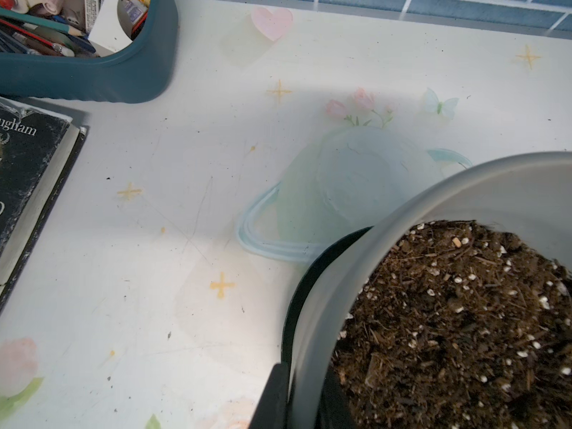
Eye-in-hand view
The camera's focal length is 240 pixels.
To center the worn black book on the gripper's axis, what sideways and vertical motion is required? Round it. 27 centimeters to the left, 5 centimeters up
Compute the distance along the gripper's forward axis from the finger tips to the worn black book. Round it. About 18 centimeters
